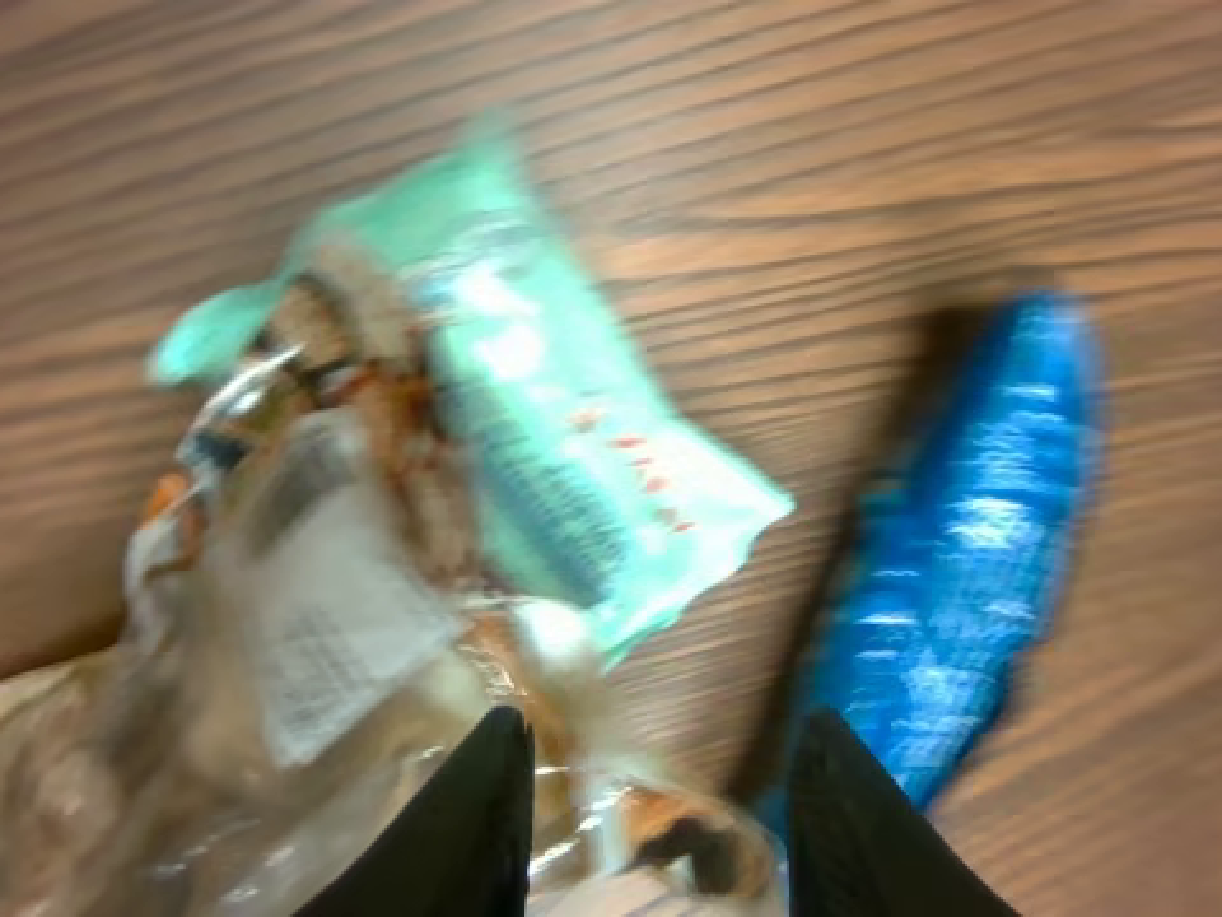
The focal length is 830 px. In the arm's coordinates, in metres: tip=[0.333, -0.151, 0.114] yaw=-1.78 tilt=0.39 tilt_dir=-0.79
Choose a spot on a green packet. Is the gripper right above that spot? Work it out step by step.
Green packet: at (627, 510)
Where the gripper would land: (584, 624)
Error right in the picture ~ 0.018 m
Error up in the picture ~ 0.009 m
Picture right, in the arm's axes = (cos(yaw), sin(yaw)) = (cos(-1.78), sin(-1.78)) = (-0.208, -0.978)
Picture up, in the arm's axes = (-sin(yaw), cos(yaw)) = (0.978, -0.208)
Move = error right * picture right + error up * picture up = 0.018 * (-0.208, -0.978) + 0.009 * (0.978, -0.208) = (0.005, -0.019) m
Goal = tip + move = (0.333, -0.151) + (0.005, -0.019) = (0.338, -0.170) m
Length of the move = sqrt(0.005**2 + (-0.019)**2) = 0.01965 m
Lined up (within 0.02 m)? 0.01965 < 0.02, so yes
